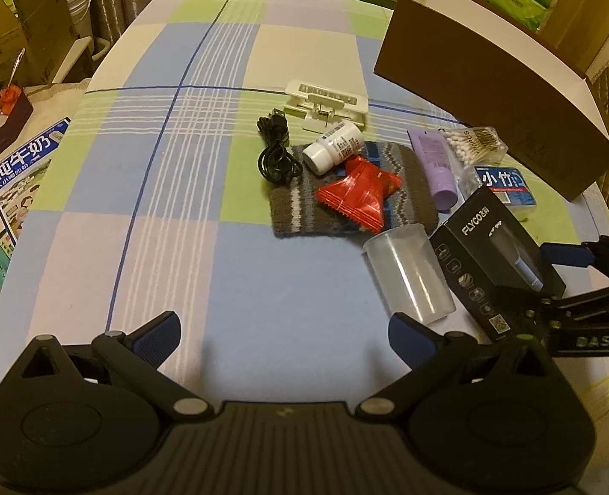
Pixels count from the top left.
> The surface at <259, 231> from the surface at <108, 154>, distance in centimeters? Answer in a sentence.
The segment joining the surface at <259, 231> and the surface at <108, 154> has a length of 17 centimetres.
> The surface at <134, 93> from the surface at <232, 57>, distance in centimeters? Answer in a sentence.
The segment joining the surface at <134, 93> and the surface at <232, 57> has a length of 13 centimetres.
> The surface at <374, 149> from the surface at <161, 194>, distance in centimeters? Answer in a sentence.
The segment joining the surface at <374, 149> and the surface at <161, 194> has a length of 19 centimetres.
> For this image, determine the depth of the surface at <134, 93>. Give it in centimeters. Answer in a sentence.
The photo places the surface at <134, 93> at a depth of 30 centimetres.
